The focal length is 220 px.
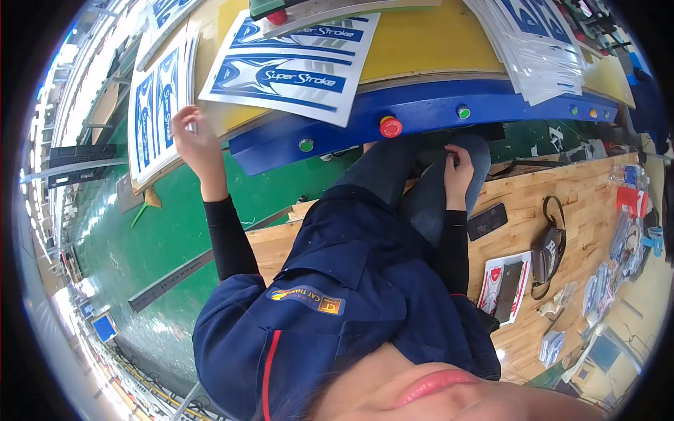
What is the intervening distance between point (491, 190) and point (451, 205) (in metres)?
0.259

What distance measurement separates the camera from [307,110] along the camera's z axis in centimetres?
31.6

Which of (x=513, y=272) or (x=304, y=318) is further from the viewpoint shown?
(x=513, y=272)

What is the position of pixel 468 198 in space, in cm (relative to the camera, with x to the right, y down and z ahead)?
(28.3, -3.7, 46.3)

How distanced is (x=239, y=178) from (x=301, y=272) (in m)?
1.383

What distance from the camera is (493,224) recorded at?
587mm

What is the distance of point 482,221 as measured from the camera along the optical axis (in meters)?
0.586

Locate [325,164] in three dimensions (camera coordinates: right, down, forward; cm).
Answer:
(-15.9, -31.2, 133.1)

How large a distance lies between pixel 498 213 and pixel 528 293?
0.444 meters

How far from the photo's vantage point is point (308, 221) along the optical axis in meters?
0.473

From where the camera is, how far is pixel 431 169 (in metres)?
0.542

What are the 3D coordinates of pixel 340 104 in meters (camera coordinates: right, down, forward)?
(-0.016, -0.172, 0.310)

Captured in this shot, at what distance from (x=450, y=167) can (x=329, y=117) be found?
11.06 inches

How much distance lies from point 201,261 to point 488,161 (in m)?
0.836

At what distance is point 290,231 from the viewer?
2.130 ft

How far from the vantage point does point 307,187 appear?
1360 mm

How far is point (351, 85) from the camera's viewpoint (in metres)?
0.299

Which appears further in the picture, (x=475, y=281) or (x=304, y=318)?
(x=475, y=281)

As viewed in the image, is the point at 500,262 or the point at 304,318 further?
the point at 500,262

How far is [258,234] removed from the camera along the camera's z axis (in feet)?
2.165

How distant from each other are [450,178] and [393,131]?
0.173 meters
